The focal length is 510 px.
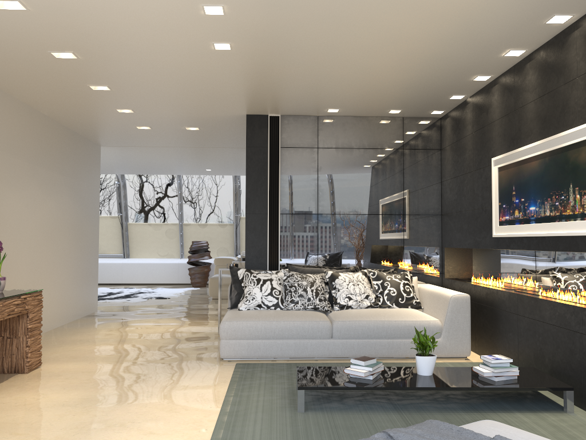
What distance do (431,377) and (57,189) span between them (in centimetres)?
571

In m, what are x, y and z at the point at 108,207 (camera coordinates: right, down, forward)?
(-5.16, -0.34, 14.20)

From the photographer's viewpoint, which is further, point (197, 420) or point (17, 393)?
point (17, 393)

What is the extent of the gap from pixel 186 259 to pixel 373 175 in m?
8.74

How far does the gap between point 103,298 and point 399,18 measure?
356 inches

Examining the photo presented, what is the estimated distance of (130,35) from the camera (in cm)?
413

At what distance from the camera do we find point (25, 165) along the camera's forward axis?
6216 mm

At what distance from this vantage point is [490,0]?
11.5ft

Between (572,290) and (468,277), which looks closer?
(572,290)

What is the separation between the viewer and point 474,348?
5656mm

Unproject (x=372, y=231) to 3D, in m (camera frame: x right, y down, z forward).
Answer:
(1.05, 0.15, 6.71)

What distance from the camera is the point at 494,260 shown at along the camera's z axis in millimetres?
6005

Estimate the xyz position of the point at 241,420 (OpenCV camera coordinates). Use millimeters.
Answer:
(-353, 1364, 3462)

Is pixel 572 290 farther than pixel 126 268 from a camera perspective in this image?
No

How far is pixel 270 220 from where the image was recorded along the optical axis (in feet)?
21.8

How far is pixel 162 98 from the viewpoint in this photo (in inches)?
235

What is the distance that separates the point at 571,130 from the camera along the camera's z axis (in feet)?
12.6

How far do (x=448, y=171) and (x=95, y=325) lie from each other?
537cm

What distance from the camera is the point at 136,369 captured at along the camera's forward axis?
4.85 meters

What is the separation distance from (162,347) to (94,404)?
2.06 m

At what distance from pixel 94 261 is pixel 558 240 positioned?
724 cm

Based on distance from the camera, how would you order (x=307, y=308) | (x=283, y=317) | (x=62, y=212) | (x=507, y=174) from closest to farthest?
(x=507, y=174) < (x=283, y=317) < (x=307, y=308) < (x=62, y=212)

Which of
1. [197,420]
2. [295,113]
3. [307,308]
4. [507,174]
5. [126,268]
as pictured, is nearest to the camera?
[197,420]
